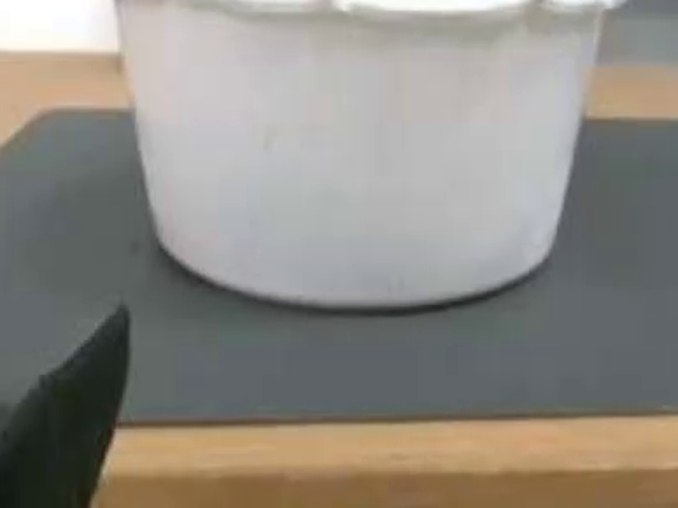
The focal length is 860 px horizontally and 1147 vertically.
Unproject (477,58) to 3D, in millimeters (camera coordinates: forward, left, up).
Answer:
(327, -53, 55)

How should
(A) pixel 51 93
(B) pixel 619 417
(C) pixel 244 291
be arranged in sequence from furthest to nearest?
(A) pixel 51 93 → (C) pixel 244 291 → (B) pixel 619 417

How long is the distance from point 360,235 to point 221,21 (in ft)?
0.266

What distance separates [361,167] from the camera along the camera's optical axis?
13.15 inches

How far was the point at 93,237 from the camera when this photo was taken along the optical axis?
0.433 m

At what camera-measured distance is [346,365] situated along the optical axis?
33.0cm

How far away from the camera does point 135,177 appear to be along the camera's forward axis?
51.9cm

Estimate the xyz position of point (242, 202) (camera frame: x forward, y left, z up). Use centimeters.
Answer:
(34.5, 3.8, 1.5)

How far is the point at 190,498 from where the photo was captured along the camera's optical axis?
0.284 metres

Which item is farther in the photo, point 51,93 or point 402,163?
point 51,93

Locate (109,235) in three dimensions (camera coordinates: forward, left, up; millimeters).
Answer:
(438, 115, 6)

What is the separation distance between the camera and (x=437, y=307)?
1.219ft

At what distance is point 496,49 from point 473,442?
0.114 meters

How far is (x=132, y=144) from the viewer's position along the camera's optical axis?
580mm

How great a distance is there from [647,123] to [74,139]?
0.434 metres

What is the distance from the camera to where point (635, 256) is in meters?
0.428

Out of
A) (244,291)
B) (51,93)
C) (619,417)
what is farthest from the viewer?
(51,93)

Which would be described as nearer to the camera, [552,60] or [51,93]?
[552,60]

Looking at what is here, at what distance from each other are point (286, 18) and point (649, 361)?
0.173m

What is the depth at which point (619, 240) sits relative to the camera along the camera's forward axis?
0.447m

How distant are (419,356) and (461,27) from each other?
9.5cm

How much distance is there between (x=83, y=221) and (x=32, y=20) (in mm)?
506

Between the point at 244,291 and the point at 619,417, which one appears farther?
the point at 244,291
